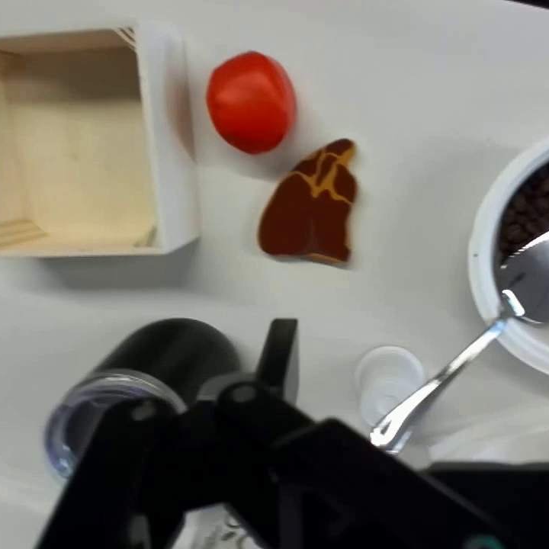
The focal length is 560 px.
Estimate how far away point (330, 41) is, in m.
0.356
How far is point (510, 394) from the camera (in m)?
0.401
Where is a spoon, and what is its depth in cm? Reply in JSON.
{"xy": [548, 269], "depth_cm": 35.1}
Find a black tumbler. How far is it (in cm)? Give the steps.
Position in the image: (175, 353)
Edges: (46, 452), (217, 329)
Size in pixels = sqrt((217 - 46)^2 + (452 - 329)^2) = 211 px
True size ≈ 12.9 cm
Distance = focal length * true size / size in pixels = 560 * 12.9 / 211 = 34.2 cm
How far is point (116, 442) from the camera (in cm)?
9.8
